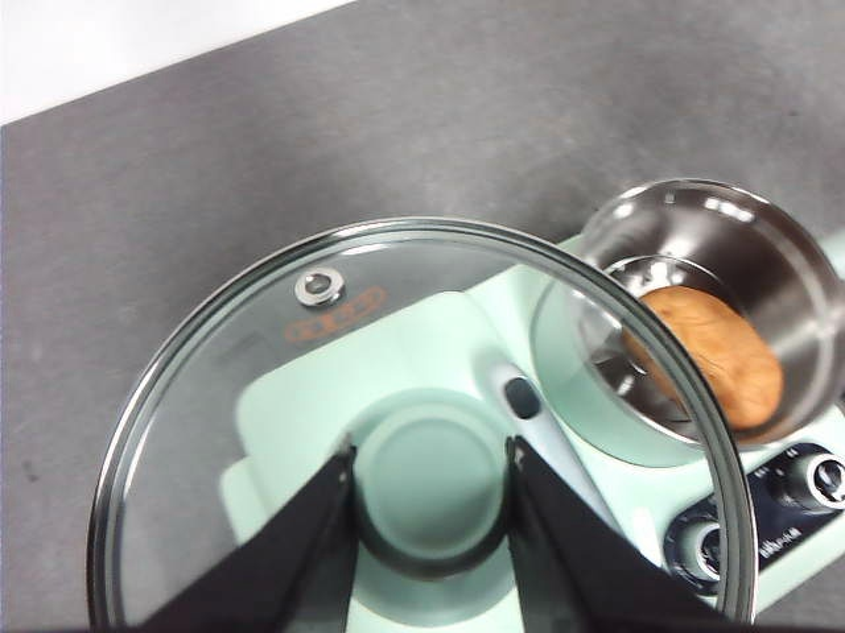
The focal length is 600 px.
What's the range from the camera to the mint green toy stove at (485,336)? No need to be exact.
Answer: Roughly 37 cm.
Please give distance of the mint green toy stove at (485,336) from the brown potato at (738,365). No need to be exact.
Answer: Roughly 14 cm.
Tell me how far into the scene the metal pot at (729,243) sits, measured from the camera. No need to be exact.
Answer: Roughly 37 cm.
